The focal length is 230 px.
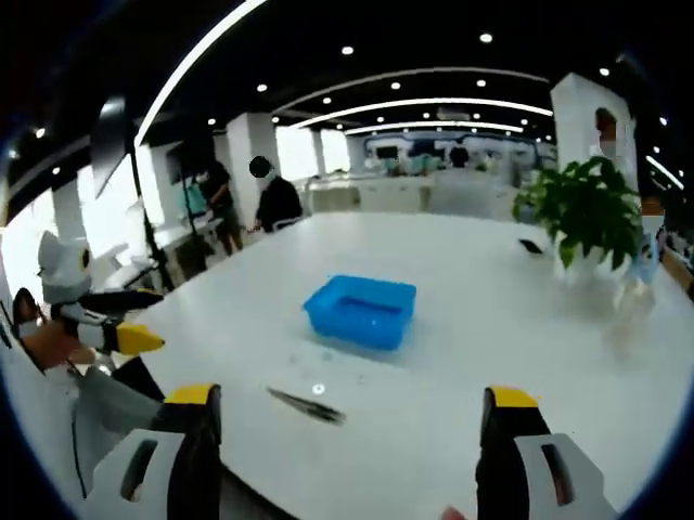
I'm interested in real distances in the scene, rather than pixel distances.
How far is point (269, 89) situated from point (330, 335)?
13.031 ft

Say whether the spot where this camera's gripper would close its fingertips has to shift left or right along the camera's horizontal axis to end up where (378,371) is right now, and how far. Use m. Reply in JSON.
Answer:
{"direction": "right", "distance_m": 0.036}

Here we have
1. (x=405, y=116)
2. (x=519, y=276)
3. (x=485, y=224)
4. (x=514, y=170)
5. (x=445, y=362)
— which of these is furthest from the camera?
(x=405, y=116)

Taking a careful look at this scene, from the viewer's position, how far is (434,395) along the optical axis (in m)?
0.255

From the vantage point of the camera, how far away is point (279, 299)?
0.463m

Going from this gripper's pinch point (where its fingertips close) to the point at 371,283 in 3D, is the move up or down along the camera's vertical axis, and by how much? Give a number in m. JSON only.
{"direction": "up", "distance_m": 0.047}

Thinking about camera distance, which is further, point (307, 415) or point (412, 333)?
point (412, 333)

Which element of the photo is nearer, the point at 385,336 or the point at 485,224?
the point at 385,336

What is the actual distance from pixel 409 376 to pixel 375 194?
8.861 feet

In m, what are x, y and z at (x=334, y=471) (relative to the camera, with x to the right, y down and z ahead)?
(-0.016, 0.205, 0.175)

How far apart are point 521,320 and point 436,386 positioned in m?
0.250

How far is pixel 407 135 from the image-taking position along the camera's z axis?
4587mm

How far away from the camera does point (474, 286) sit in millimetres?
475

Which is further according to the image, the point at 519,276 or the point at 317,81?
the point at 317,81

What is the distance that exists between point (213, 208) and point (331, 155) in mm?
3447

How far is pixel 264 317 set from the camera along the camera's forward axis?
0.409m

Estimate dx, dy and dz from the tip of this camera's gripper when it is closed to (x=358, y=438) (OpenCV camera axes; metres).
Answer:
(0.005, 0.122, 0.087)

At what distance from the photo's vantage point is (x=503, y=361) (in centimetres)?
28.4

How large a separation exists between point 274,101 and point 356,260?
13.224 ft

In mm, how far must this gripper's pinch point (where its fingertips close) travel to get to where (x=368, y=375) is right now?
186

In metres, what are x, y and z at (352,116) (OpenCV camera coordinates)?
(0.064, -3.809, 4.546)

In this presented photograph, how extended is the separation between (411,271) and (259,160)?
5.774 ft

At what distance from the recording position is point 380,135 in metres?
4.777

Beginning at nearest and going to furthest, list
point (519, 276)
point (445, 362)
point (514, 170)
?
1. point (445, 362)
2. point (519, 276)
3. point (514, 170)

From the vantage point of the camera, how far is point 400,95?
349.5 cm

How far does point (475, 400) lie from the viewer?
0.776ft

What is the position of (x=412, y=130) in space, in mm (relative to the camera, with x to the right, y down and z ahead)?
(1466, -3418, 4493)
